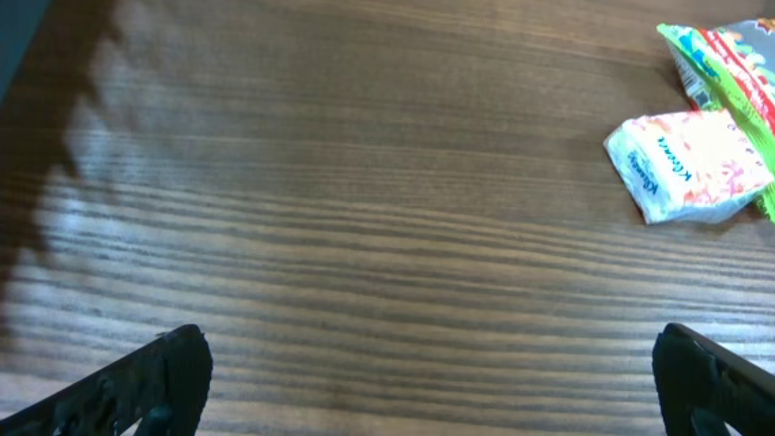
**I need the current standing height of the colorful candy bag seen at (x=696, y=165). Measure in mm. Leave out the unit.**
33

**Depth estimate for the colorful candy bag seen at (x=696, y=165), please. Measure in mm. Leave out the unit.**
226

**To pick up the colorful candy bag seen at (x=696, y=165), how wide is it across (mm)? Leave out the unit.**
73

